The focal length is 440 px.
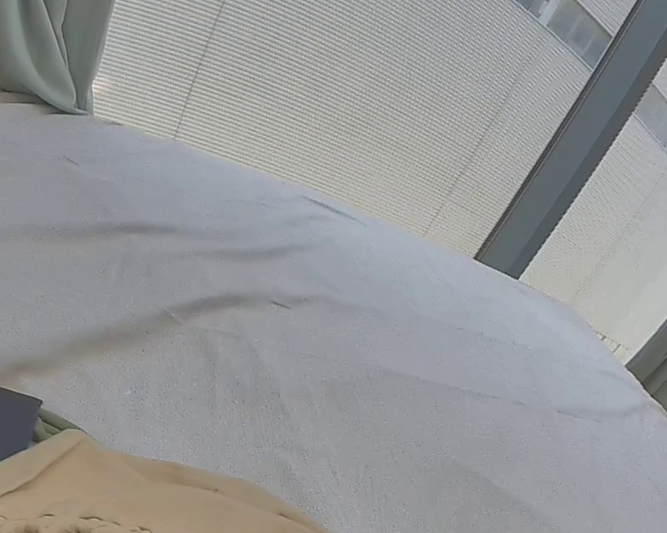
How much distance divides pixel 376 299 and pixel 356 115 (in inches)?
26.84

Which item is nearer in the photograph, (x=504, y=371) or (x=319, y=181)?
(x=504, y=371)

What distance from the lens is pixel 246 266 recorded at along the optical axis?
1.846 feet

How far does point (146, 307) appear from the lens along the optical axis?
0.391 metres

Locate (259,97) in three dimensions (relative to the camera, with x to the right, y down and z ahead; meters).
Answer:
(-0.177, -0.424, 1.092)

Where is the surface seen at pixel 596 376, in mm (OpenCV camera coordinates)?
(641, 237, 952)

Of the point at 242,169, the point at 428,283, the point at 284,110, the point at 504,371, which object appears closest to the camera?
the point at 504,371

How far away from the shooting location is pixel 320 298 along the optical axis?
58.3 cm

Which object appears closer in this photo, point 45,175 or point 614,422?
point 45,175

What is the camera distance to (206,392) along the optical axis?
33.5cm

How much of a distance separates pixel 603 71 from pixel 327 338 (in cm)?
134.3

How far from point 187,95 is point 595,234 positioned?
4.428ft

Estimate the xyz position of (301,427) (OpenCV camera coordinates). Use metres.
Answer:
(-0.027, 0.133, 0.350)

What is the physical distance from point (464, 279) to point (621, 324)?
3.797ft

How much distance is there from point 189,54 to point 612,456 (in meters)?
1.185

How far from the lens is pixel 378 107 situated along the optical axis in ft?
3.897

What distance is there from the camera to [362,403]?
420 millimetres

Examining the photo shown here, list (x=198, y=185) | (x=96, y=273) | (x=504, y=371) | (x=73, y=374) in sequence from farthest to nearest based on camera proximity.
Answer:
(x=198, y=185), (x=504, y=371), (x=96, y=273), (x=73, y=374)

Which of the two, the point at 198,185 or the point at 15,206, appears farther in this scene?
the point at 198,185

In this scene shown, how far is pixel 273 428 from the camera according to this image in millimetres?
333

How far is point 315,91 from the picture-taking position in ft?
3.684

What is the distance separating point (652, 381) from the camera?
1.670 metres

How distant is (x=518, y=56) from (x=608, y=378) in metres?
0.924
